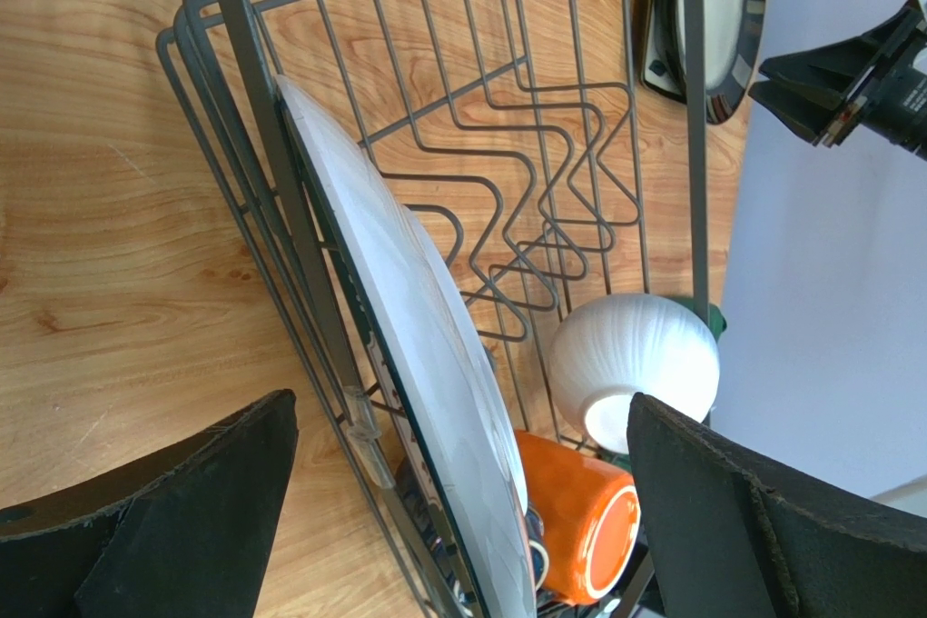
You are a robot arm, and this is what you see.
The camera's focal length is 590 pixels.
Operator: Would moving the gripper ahead by 40 centimeters leave its fingertips short of the dish rack near <474, 98>?
A) No
B) Yes
Robot: A) No
Operator: If the robot picked up the white plate near <438, 360> and carried it to the dish rack near <474, 98>, would that object end up farther from the camera or closer to it than where it started?
A) farther
B) closer
Robot: A) farther
